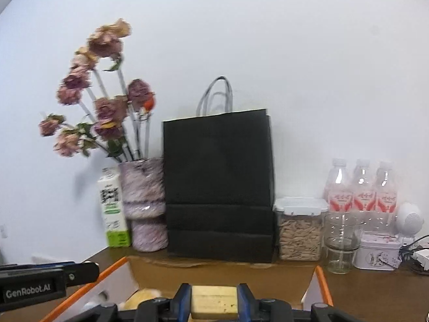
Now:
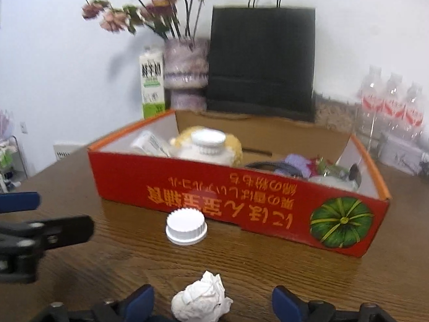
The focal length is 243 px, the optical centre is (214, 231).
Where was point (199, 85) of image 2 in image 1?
[157, 213]
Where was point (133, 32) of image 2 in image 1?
[87, 155]
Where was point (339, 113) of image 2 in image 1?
[304, 227]
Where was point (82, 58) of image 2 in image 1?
[50, 171]
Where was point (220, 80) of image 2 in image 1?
[176, 207]
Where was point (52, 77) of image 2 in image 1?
[25, 186]
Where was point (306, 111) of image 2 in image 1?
[269, 232]
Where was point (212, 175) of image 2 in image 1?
out of view
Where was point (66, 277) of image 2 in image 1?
out of view
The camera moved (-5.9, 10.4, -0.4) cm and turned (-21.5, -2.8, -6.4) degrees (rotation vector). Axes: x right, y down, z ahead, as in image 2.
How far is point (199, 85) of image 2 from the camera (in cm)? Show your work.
In image 1: (157, 213)
Lens distortion: too large to triangulate
Depth ≈ 54.9 cm
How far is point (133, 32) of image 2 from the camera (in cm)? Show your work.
In image 1: (87, 155)
Lens distortion: too large to triangulate
Depth ≈ 44.8 cm
